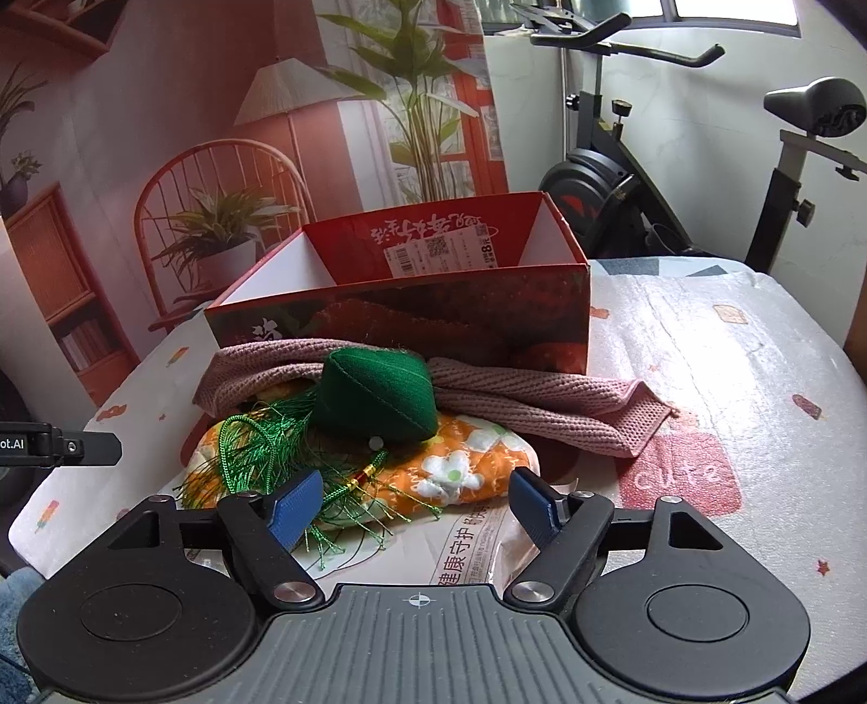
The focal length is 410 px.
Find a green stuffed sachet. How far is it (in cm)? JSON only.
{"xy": [377, 401], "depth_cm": 20.9}
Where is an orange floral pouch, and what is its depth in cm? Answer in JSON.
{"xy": [461, 466], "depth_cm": 21.3}
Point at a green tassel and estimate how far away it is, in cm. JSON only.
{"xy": [266, 450], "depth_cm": 22.2}
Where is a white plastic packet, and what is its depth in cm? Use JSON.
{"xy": [461, 547], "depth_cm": 18.2}
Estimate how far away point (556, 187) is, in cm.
110.9
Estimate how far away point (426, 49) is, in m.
0.702
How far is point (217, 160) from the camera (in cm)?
70.2
